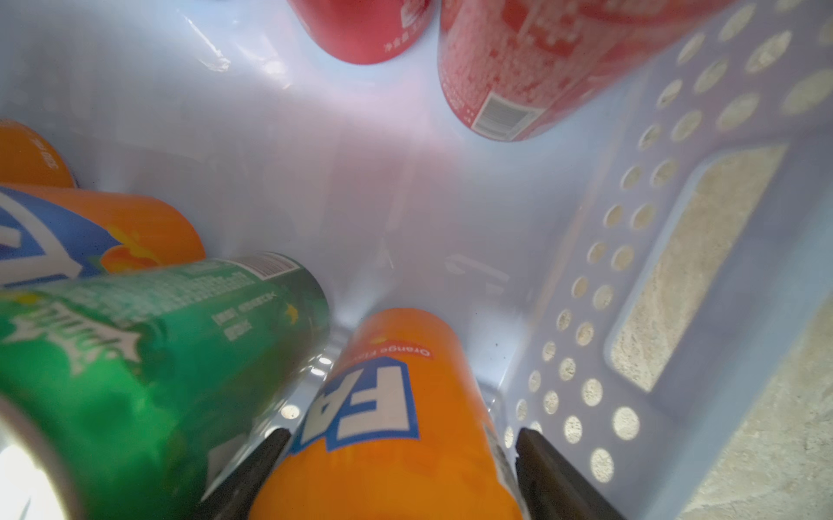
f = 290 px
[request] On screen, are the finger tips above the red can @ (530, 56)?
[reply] no
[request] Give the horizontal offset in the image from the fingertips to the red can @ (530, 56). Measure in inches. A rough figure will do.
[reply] right: 1in
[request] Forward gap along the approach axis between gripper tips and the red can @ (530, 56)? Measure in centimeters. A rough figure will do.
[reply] about 2cm
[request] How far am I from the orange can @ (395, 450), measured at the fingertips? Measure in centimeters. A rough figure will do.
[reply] about 4cm
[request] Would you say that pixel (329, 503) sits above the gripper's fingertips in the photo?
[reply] no
